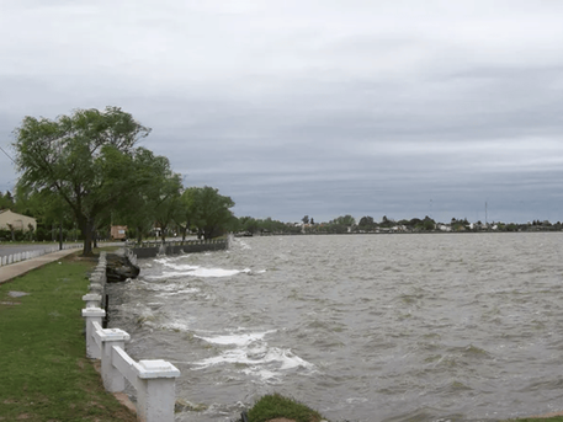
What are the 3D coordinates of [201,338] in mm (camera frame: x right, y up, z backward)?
(-2510, -4017, -20366)

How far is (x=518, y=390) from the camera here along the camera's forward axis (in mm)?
14169

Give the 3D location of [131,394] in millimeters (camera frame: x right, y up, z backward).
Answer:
(-2834, -3462, -12269)

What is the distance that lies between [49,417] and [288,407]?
320cm

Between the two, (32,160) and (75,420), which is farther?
(32,160)

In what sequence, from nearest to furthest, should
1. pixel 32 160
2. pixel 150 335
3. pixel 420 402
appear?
pixel 420 402 → pixel 150 335 → pixel 32 160

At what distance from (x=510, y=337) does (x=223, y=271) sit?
4085 centimetres

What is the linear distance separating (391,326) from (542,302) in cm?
1101

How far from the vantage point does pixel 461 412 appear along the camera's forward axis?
12.6 m

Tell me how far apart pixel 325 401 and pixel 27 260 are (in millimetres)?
34110

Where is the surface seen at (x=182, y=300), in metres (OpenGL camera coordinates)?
(-4.95, -4.52, -32.67)

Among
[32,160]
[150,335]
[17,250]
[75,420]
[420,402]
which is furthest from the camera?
[17,250]

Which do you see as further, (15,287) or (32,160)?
(32,160)

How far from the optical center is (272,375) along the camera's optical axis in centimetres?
1533

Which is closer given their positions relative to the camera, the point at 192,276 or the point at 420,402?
the point at 420,402

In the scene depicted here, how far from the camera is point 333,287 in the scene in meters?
40.9

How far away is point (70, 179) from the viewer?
50300 mm

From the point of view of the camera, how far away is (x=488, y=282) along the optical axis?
4262 cm

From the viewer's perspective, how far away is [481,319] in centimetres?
2517

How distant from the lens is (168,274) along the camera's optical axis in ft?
170

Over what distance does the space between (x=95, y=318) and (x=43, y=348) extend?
4.35 feet

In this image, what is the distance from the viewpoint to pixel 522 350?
1879cm

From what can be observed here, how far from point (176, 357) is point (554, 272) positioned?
41288 mm
